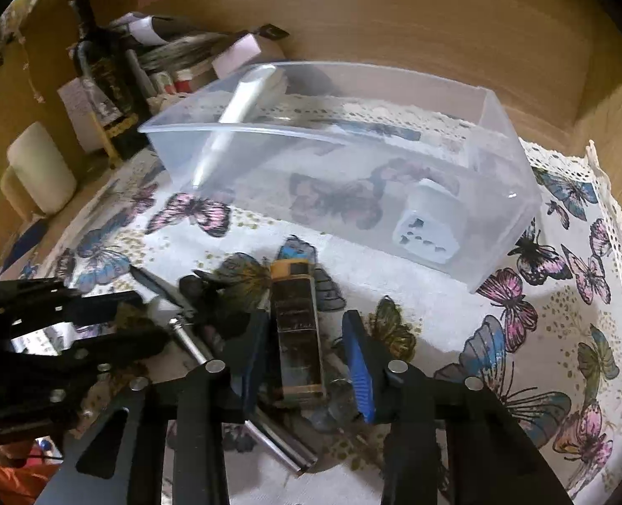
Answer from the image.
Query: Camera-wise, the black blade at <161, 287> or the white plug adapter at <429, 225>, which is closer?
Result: the white plug adapter
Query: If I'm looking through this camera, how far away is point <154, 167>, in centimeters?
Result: approximately 24.2 centimeters
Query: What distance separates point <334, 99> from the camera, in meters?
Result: approximately 0.257 meters
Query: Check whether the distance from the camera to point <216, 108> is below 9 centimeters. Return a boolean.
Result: false
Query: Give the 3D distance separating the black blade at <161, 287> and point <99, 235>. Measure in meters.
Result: approximately 0.122 meters
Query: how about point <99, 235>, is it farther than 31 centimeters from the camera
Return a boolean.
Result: false
